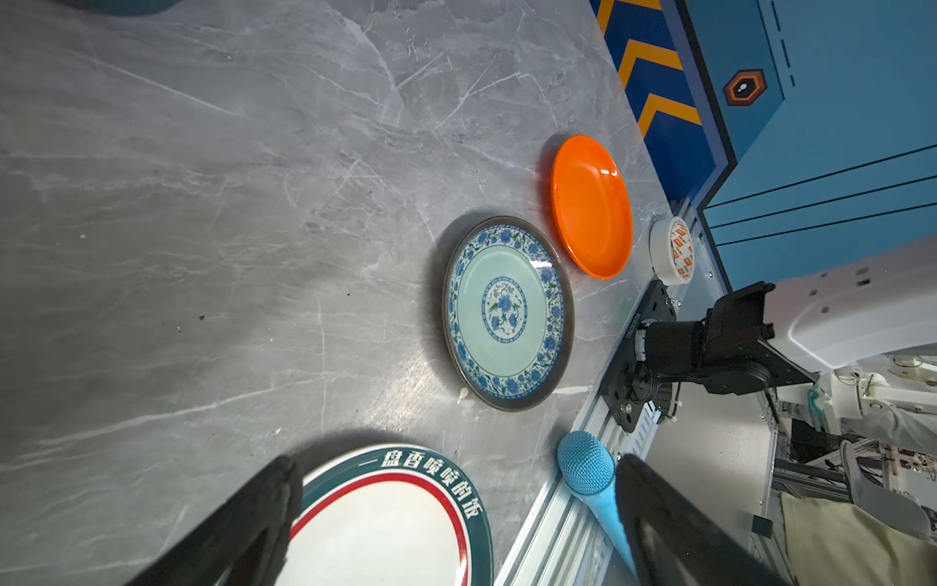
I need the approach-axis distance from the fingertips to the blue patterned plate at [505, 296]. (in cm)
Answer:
Approximately 19.7 centimeters
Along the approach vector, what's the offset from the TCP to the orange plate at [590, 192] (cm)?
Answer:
Approximately 32.7 centimeters
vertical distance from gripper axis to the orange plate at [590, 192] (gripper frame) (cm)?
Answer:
0.9 centimeters up
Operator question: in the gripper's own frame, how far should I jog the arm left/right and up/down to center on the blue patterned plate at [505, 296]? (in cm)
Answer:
4.7 centimeters right / 5.0 centimeters down
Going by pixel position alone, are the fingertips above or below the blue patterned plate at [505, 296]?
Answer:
Below
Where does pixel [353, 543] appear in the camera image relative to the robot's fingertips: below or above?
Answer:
Below
